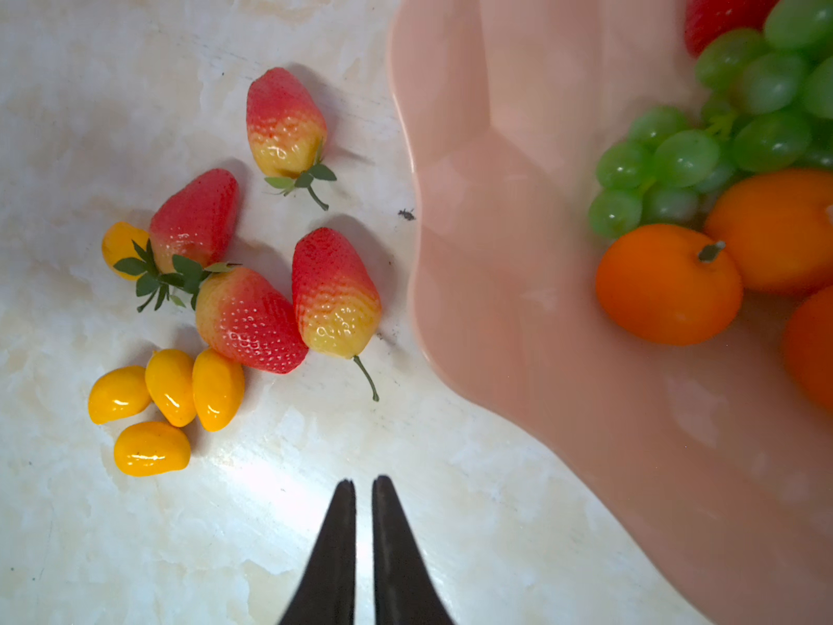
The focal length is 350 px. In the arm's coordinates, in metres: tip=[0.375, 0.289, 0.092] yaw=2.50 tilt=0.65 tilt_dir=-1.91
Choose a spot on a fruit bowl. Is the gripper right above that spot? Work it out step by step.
Fruit bowl: at (500, 217)
Going straight down, the gripper lands at: (402, 439)
Error right in the picture ≈ 0.046 m
Error up in the picture ≈ 0.092 m
Picture right, in the arm's axes = (cos(yaw), sin(yaw)) = (cos(2.50), sin(2.50)) = (-0.801, 0.598)
Picture up, in the arm's axes = (-sin(yaw), cos(yaw)) = (-0.598, -0.801)
Move = error right * picture right + error up * picture up = 0.046 * (-0.801, 0.598) + 0.092 * (-0.598, -0.801) = (-0.092, -0.046) m
New position = tip + move = (0.375, 0.289) + (-0.092, -0.046) = (0.283, 0.243) m
Distance to move = sqrt((-0.092)^2 + (-0.046)^2) = 0.103 m
Lined up (within 0.02 m)? 0.103 >= 0.02, so no
